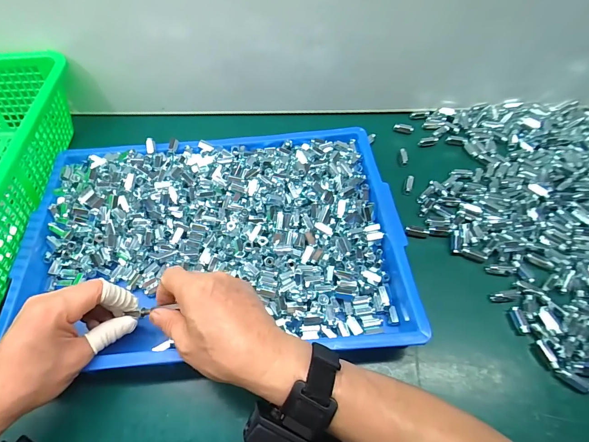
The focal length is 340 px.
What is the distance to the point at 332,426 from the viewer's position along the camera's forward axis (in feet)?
0.820

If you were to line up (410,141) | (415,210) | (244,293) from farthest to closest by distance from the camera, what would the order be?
(410,141) → (415,210) → (244,293)

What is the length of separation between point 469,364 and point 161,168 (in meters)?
0.413

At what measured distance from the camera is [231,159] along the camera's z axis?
43.8cm

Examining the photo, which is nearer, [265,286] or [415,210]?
[265,286]

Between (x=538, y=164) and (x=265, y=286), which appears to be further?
(x=538, y=164)

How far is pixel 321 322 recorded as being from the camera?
1.169ft

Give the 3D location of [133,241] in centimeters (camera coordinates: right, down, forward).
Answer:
(-19.7, 2.5, 39.8)

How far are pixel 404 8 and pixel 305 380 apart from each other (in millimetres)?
494

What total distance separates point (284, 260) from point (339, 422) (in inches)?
7.05

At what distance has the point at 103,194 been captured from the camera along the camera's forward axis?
1.316 feet

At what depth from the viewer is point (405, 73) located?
0.516m

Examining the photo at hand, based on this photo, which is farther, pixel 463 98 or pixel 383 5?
pixel 463 98

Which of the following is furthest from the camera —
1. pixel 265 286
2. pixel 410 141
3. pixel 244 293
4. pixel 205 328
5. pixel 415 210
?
pixel 410 141

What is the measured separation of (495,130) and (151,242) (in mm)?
515

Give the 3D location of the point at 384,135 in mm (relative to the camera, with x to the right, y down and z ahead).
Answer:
(136, -131, 534)

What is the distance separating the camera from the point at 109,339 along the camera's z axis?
1.000 feet

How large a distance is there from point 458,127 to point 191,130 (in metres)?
0.424

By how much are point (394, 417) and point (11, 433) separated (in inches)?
13.35

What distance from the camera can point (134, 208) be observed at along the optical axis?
0.404 m

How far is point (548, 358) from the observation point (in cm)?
36.0

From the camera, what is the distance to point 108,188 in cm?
40.3

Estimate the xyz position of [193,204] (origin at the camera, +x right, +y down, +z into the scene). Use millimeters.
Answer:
(-127, -20, 413)
